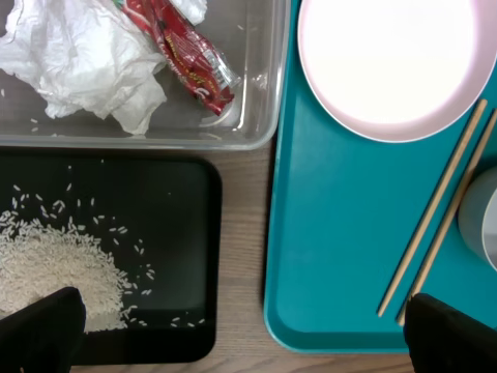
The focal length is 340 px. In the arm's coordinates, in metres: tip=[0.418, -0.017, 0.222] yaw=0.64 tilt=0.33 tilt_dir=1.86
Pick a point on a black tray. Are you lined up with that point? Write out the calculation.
Black tray: at (161, 193)
Spot straight below the gripper: (216, 189)
Gap right in the image ≈ -0.051 m
Gap up in the image ≈ -0.003 m
Image right, in the arm's axes = (cos(yaw), sin(yaw)) = (cos(0.64), sin(0.64)) = (0.802, 0.597)
Image up, in the arm's axes = (-sin(yaw), cos(yaw)) = (-0.597, 0.802)
Move = gap right × image right + gap up × image up = -0.051 × (0.802, 0.597) + (-0.003) × (-0.597, 0.802) = (-0.039, -0.033) m
Goal = tip + move = (0.418, -0.017) + (-0.039, -0.033) = (0.379, -0.050) m
Length of the move = √((-0.039)² + (-0.033)²) = 0.051 m
Lined up (within 0.02 m)? 0.051 ≥ 0.02, so no
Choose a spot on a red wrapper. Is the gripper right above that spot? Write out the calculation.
Red wrapper: at (200, 67)
Spot straight below the gripper: (216, 189)
Gap right in the image ≈ -0.014 m
Gap up in the image ≈ 0.103 m
Image right, in the arm's axes = (cos(yaw), sin(yaw)) = (cos(0.64), sin(0.64)) = (0.802, 0.597)
Image up, in the arm's axes = (-sin(yaw), cos(yaw)) = (-0.597, 0.802)
Move = gap right × image right + gap up × image up = -0.014 × (0.802, 0.597) + 0.103 × (-0.597, 0.802) = (-0.073, 0.074) m
Goal = tip + move = (0.418, -0.017) + (-0.073, 0.074) = (0.345, 0.057) m
Length of the move = √((-0.073)² + 0.074²) = 0.104 m
Lined up (within 0.02 m)? 0.104 ≥ 0.02, so no
